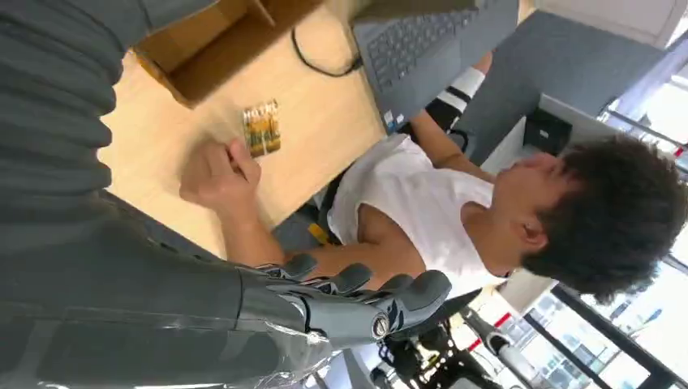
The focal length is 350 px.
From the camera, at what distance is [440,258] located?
62.1 centimetres

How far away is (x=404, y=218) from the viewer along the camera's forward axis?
25.53 inches

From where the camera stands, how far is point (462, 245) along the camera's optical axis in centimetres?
62.2

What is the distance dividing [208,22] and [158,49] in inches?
1.96

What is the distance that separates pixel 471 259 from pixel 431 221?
0.317 feet

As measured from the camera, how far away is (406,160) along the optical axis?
2.394ft

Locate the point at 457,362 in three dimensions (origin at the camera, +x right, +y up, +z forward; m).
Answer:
(0.573, -0.838, 1.760)

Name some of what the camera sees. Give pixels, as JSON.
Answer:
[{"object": "card", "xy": [262, 126]}]

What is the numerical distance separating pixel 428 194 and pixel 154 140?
465 mm

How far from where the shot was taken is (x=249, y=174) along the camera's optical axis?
0.474 m

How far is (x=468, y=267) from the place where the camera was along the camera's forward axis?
0.623 meters

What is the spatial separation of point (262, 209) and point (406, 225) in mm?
262

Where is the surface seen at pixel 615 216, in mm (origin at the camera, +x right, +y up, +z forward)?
(345, -25, 443)

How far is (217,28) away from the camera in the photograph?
32.2cm

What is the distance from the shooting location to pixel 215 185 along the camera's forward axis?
1.481 feet
